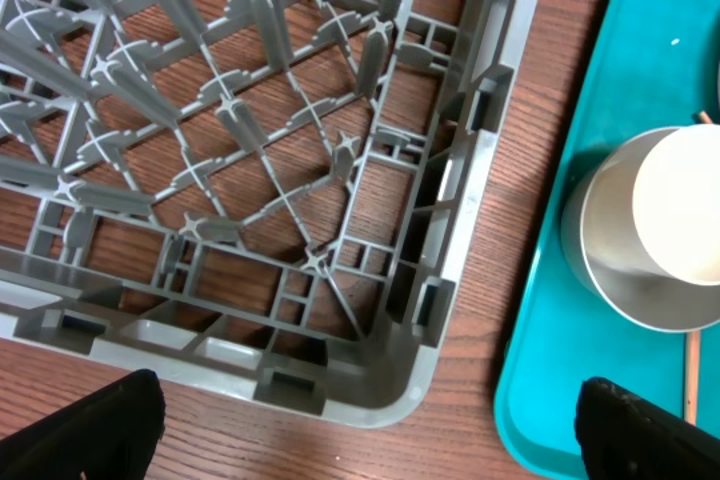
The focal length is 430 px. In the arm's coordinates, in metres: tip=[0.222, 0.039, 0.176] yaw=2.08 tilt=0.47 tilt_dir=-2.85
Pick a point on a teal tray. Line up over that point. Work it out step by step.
Teal tray: at (651, 82)
Going straight down, the gripper lands at: (339, 298)
Gap right in the image: about 0.213 m
Gap up in the image: about 0.147 m
Image right, in the arm's axes = (cos(yaw), sin(yaw)) = (cos(2.08), sin(2.08)) = (-0.487, 0.873)
Image up, in the arm's axes = (-sin(yaw), cos(yaw)) = (-0.873, -0.487)
Move = gap right * image right + gap up * image up = 0.213 * (-0.487, 0.873) + 0.147 * (-0.873, -0.487) = (-0.232, 0.114) m
Goal = tip + move = (0.222, 0.039) + (-0.232, 0.114) = (-0.010, 0.153) m
Length of the move = sqrt((-0.232)^2 + 0.114^2) = 0.258 m
Lined up before moving (within 0.02 m)? 0.258 >= 0.02, so no
